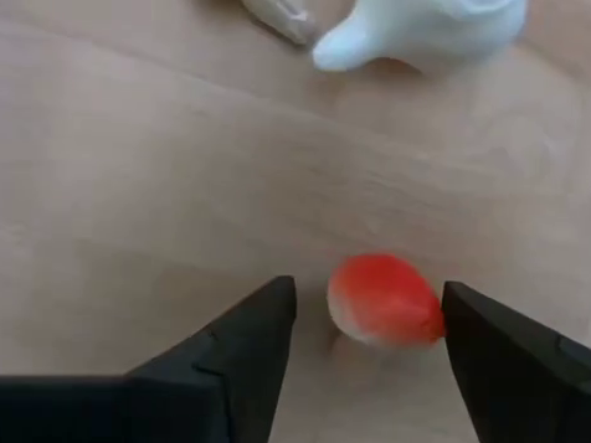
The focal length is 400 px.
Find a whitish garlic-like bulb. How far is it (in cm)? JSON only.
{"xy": [422, 30], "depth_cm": 7.7}
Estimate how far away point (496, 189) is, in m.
0.105
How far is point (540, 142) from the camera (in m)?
0.104
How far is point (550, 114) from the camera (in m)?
0.103
